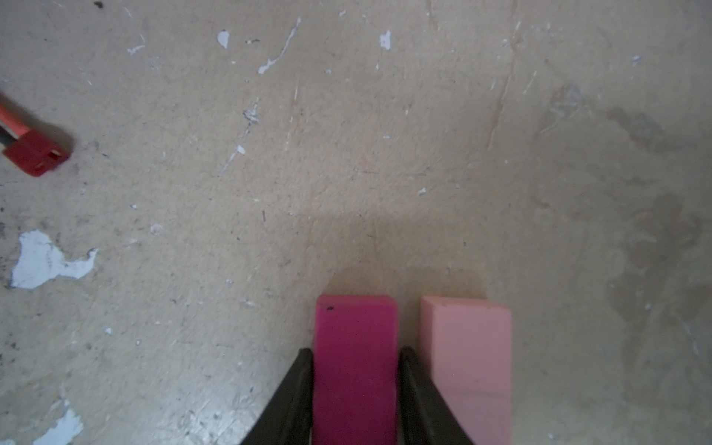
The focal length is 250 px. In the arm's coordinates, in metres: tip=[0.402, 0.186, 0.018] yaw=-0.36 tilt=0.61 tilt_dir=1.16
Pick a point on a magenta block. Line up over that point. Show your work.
Magenta block: pixel (356, 330)
Where the gripper would land: (352, 364)
Error right in the image ≈ 0.001 m
Error up in the image ≈ 0.013 m
Image right, in the arm's axes = (cos(yaw), sin(yaw)) = (cos(-0.36), sin(-0.36)) = (0.936, -0.352)
Image up, in the arm's axes = (-sin(yaw), cos(yaw)) = (0.352, 0.936)
Move = error right · image right + error up · image up = 0.001 · (0.936, -0.352) + 0.013 · (0.352, 0.936) = (0.006, 0.012) m
Target = tip + move = (0.402, 0.186) + (0.006, 0.012) = (0.408, 0.198) m
Distance to move = √(0.006² + 0.012²) = 0.013 m
Already lined up (within 0.02 m)? 0.013 < 0.02, so yes
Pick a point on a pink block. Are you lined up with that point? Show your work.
Pink block: pixel (466, 347)
Where the gripper would land: (352, 364)
Error right in the image ≈ 0.040 m
Error up in the image ≈ 0.008 m
Image right, in the arm's axes = (cos(yaw), sin(yaw)) = (cos(-0.36), sin(-0.36)) = (0.936, -0.352)
Image up, in the arm's axes = (-sin(yaw), cos(yaw)) = (0.352, 0.936)
Move = error right · image right + error up · image up = 0.040 · (0.936, -0.352) + 0.008 · (0.352, 0.936) = (0.040, -0.007) m
Target = tip + move = (0.402, 0.186) + (0.040, -0.007) = (0.442, 0.179) m
Distance to move = √(0.040² + (-0.007)²) = 0.041 m
Lined up (within 0.02 m)? 0.041 ≥ 0.02, so no
